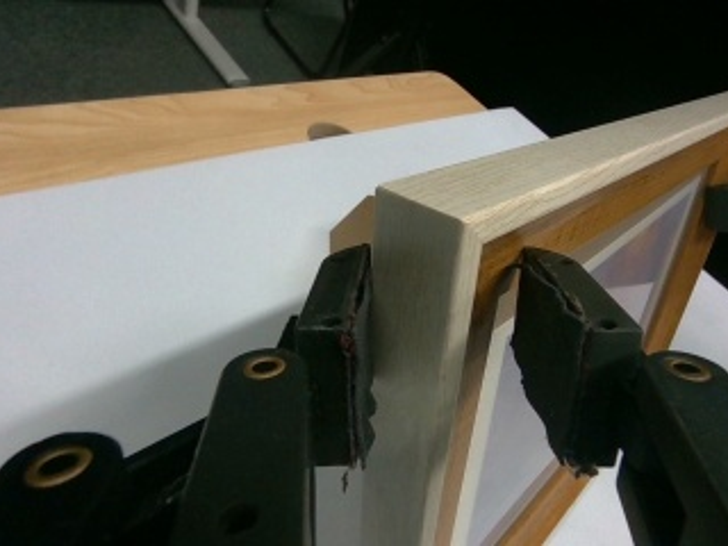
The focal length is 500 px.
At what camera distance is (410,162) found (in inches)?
16.90

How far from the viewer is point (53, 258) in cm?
26.1

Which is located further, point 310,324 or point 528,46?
point 528,46

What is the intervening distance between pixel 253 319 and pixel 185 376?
4.8 cm

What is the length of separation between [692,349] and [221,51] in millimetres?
1582

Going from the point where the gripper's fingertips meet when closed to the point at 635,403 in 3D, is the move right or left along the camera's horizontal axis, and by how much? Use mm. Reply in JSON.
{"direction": "right", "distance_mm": 21}

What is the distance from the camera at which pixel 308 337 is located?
0.078 meters

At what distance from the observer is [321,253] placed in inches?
12.76

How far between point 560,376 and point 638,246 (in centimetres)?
14.2

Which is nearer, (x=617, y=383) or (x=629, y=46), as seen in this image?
(x=617, y=383)

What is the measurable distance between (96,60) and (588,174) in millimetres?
1605

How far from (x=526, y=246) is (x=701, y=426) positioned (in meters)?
0.052

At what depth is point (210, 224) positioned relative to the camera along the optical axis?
0.309 metres

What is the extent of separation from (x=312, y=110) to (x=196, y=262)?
0.236 metres

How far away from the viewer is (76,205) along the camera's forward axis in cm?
28.7

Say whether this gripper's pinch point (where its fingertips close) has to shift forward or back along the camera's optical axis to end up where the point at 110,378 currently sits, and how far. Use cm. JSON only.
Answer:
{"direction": "forward", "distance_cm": 12.0}

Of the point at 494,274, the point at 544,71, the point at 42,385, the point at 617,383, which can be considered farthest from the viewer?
the point at 544,71

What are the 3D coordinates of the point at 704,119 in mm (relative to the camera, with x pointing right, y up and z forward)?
(136, 61, 186)

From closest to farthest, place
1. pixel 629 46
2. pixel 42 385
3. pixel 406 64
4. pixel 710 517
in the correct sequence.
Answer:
pixel 710 517, pixel 42 385, pixel 629 46, pixel 406 64

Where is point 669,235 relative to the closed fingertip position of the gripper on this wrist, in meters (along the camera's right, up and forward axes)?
(0.122, 0.019, 0.105)

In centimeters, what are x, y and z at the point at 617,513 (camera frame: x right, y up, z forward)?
(14.3, -13.5, 26.6)

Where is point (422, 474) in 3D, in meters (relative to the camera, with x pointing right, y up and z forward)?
(0.012, -0.041, 0.099)

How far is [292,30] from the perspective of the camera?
1.881 meters

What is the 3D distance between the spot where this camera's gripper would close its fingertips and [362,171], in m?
0.299

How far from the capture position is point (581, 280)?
0.276ft

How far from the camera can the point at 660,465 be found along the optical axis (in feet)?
0.204

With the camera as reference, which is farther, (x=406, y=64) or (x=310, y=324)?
(x=406, y=64)
